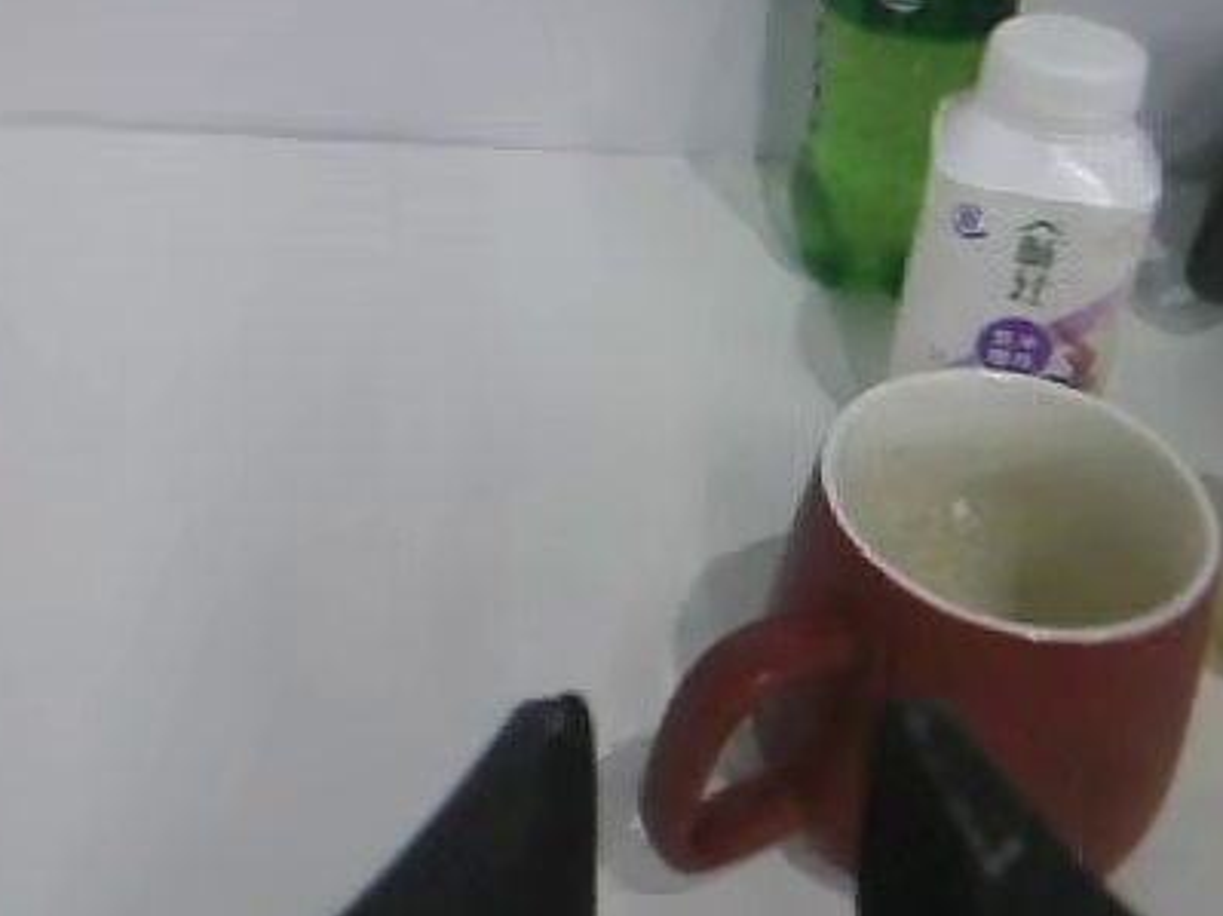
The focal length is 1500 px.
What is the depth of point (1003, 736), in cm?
27.7
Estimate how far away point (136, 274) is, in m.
0.475
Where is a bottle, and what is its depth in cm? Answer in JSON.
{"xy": [1046, 170], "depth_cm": 37.5}
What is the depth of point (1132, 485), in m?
0.315
